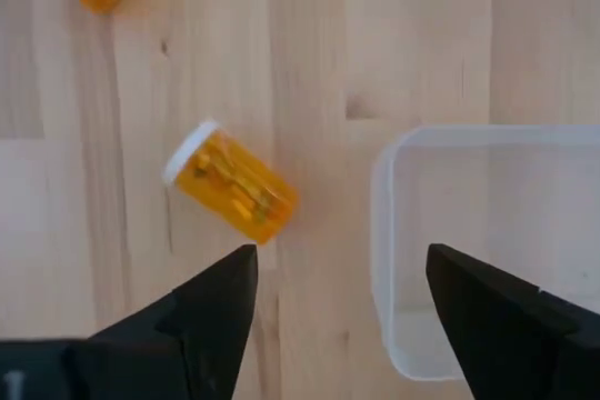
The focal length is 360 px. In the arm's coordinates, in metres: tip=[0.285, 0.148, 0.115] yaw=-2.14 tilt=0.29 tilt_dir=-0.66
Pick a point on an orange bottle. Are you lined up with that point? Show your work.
Orange bottle: pixel (215, 171)
Going straight down, the gripper lands at: (320, 215)
Offset right in the picture ≈ -0.059 m
Offset up in the picture ≈ 0.027 m
Picture right, in the arm's axes = (cos(yaw), sin(yaw)) = (cos(-2.14), sin(-2.14)) = (-0.539, -0.842)
Picture up, in the arm's axes = (-sin(yaw), cos(yaw)) = (0.842, -0.539)
Move = offset right · picture right + offset up · picture up = -0.059 · (-0.539, -0.842) + 0.027 · (0.842, -0.539) = (0.055, 0.035) m
Target = tip + move = (0.285, 0.148) + (0.055, 0.035) = (0.340, 0.183) m
Distance to move = √(0.055² + 0.035²) = 0.065 m
Lined up (within 0.02 m)? 0.065 ≥ 0.02, so no
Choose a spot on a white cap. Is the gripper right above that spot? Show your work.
White cap: pixel (207, 128)
Going straight down, the gripper lands at: (320, 215)
Offset right in the picture ≈ -0.063 m
Offset up in the picture ≈ 0.050 m
Picture right, in the arm's axes = (cos(yaw), sin(yaw)) = (cos(-2.14), sin(-2.14)) = (-0.539, -0.842)
Picture up, in the arm's axes = (-sin(yaw), cos(yaw)) = (0.842, -0.539)
Move = offset right · picture right + offset up · picture up = -0.063 · (-0.539, -0.842) + 0.050 · (0.842, -0.539) = (0.076, 0.026) m
Target = tip + move = (0.285, 0.148) + (0.076, 0.026) = (0.361, 0.174) m
Distance to move = √(0.076² + 0.026²) = 0.080 m
Lined up (within 0.02 m)? 0.080 ≥ 0.02, so no
